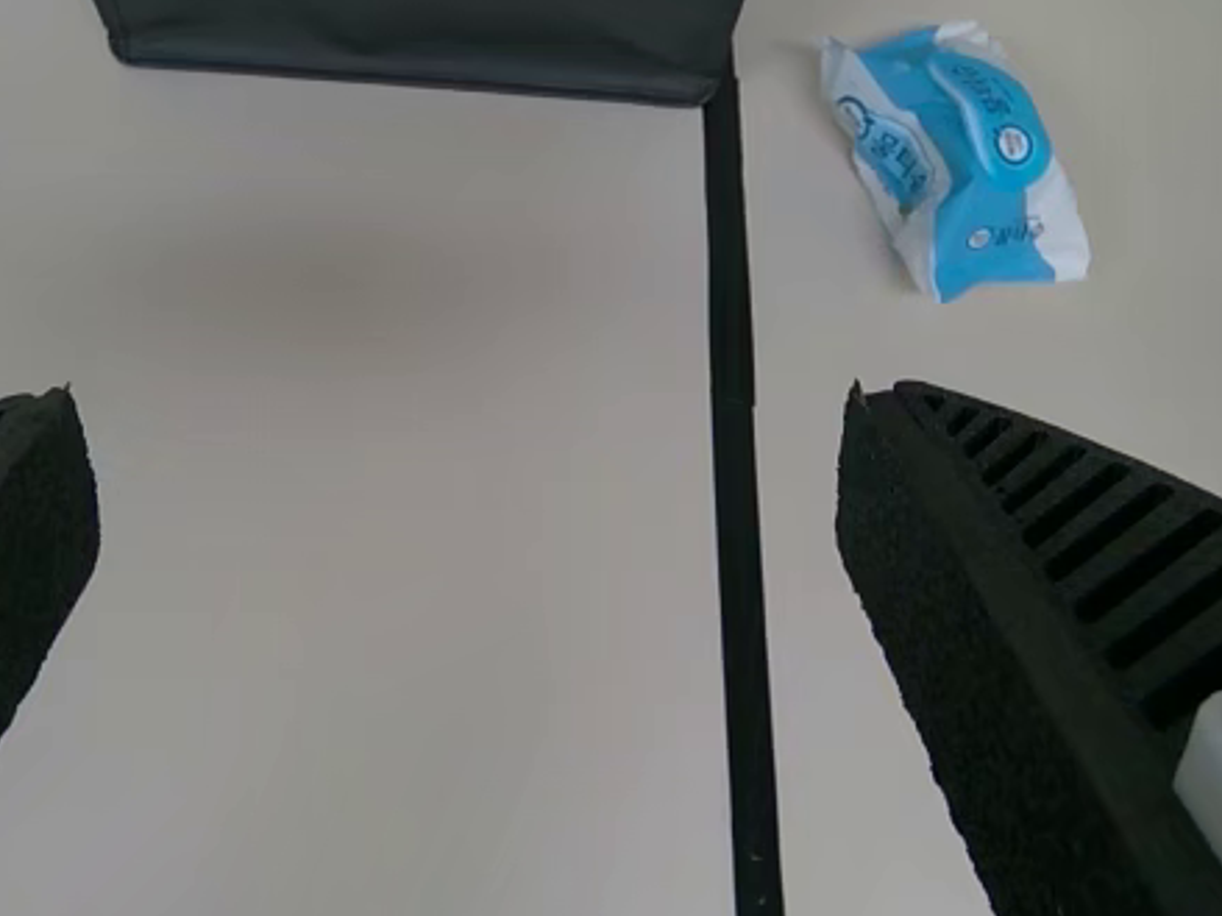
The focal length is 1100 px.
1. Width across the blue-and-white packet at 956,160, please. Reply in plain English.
3.2 inches, roughly.
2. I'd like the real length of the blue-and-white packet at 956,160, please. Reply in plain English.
I'd put the blue-and-white packet at 956,160 at 5.2 inches.
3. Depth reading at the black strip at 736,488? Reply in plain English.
About 17.9 inches.
